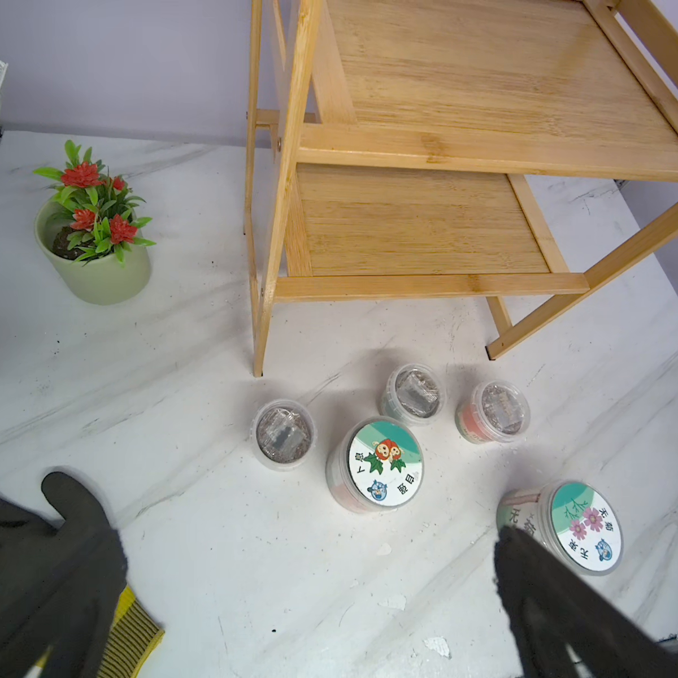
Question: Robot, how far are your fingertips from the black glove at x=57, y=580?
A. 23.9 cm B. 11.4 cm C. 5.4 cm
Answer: C

